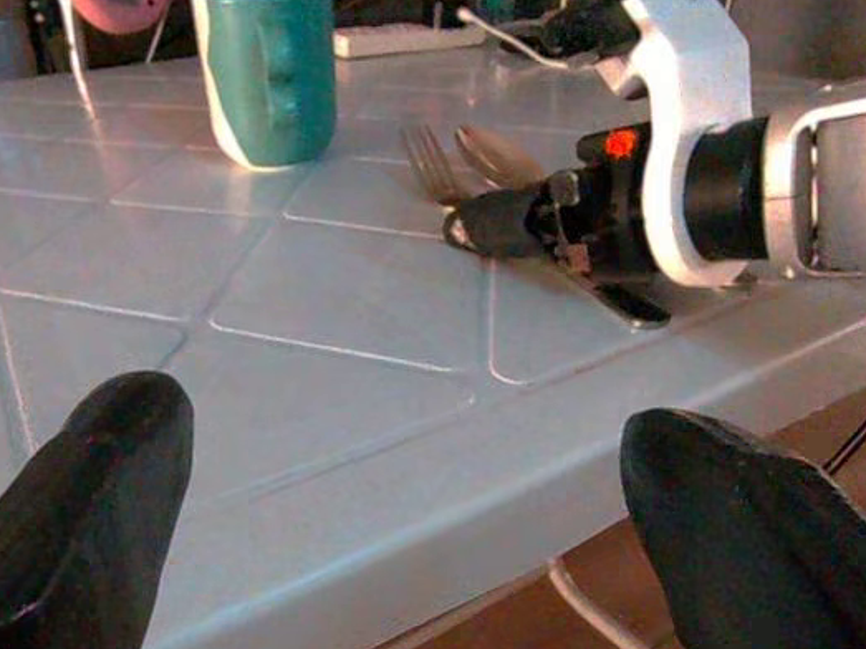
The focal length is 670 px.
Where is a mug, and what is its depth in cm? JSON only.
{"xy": [264, 38], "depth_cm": 35.0}
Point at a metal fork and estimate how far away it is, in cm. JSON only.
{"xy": [429, 163], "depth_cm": 39.6}
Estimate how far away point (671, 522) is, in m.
0.09
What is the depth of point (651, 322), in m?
0.25
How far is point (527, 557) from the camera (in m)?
0.20
